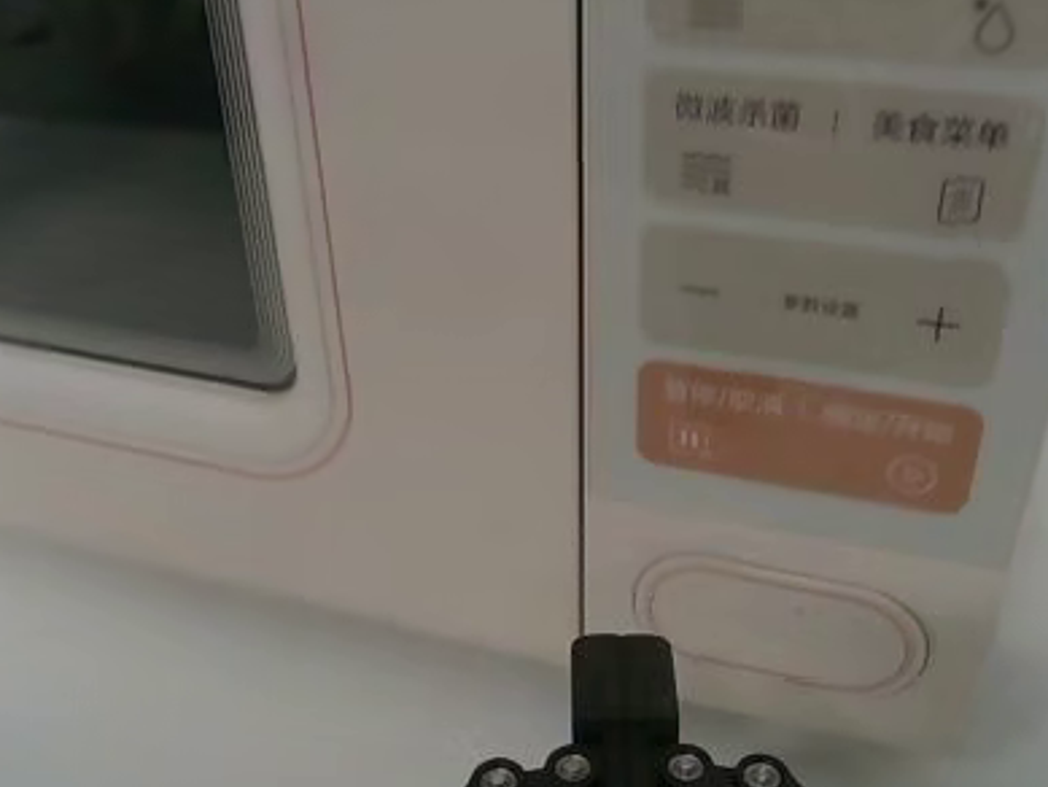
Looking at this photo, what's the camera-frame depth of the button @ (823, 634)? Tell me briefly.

Around 20.9 cm.

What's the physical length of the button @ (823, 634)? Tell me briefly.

It comes to about 5.8 cm.

